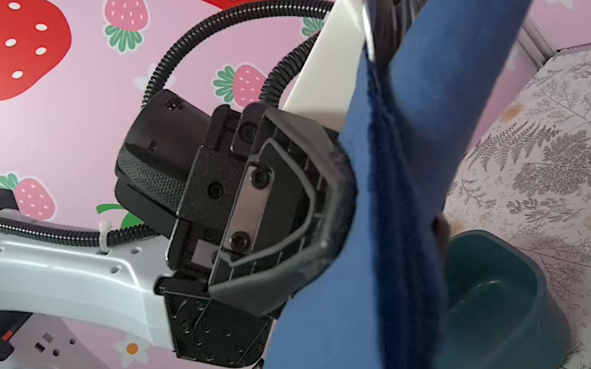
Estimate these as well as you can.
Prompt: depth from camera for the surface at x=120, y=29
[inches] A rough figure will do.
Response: Close to 27 inches.

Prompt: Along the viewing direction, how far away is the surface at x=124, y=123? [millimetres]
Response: That's 694 millimetres.

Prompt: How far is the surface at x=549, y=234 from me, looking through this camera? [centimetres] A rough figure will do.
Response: Its depth is about 49 centimetres.

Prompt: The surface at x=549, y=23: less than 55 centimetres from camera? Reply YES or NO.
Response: NO.

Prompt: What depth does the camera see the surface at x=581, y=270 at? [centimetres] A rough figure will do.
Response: Roughly 43 centimetres from the viewpoint.

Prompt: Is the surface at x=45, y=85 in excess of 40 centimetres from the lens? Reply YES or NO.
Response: YES.

